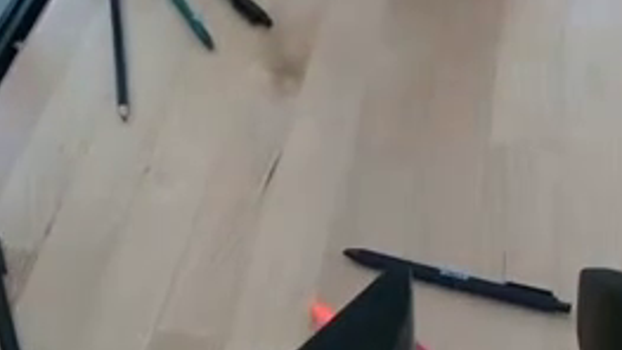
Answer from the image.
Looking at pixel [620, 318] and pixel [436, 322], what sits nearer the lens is pixel [620, 318].
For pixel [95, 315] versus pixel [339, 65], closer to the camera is pixel [95, 315].
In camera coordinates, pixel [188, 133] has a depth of 22.5in.
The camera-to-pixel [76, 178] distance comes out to 22.3in.
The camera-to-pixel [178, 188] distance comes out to 21.5in.
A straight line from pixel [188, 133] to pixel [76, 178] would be 3.2in long.
